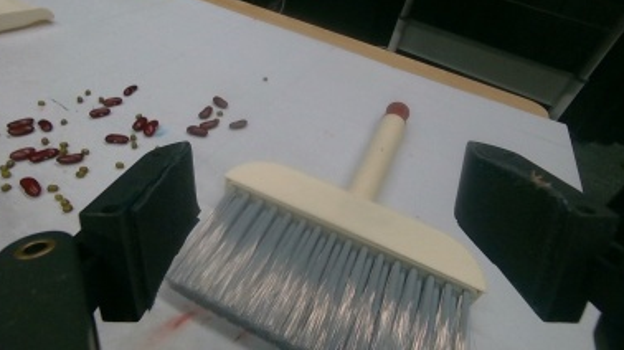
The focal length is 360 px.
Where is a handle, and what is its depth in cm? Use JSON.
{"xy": [365, 187], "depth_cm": 25.9}
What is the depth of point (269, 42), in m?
0.447
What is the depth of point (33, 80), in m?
0.304
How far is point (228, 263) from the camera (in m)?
0.189
